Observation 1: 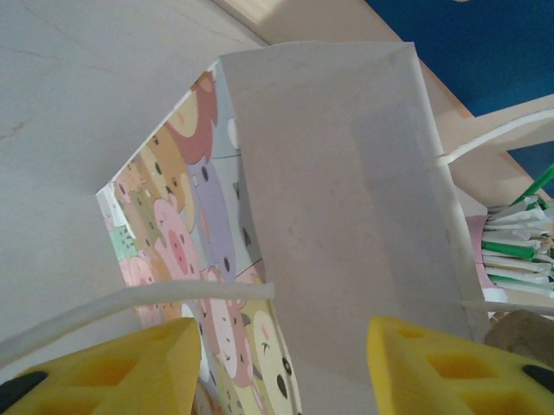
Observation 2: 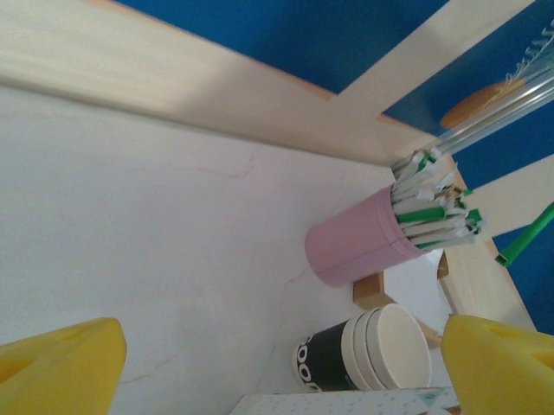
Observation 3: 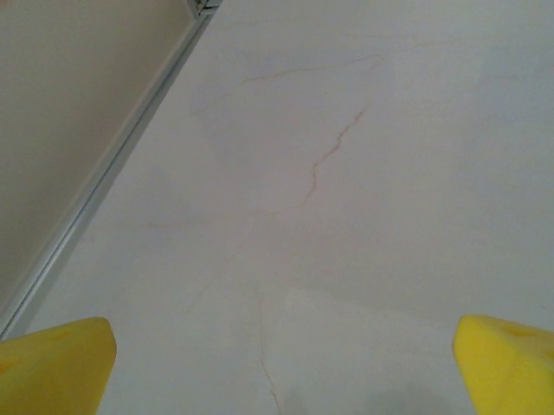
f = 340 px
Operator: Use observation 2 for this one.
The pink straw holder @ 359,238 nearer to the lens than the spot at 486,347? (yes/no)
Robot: no
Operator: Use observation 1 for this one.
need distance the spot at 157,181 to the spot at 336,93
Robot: 10.8 centimeters
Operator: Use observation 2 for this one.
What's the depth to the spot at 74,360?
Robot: 7.3 centimeters
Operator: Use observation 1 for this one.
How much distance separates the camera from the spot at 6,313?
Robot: 26.6 centimeters
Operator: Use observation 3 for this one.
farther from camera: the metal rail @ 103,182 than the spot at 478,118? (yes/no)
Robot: yes
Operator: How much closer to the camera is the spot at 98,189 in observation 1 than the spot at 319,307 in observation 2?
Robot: 17.1 centimeters
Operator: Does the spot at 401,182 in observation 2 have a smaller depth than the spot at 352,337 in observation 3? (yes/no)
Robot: no
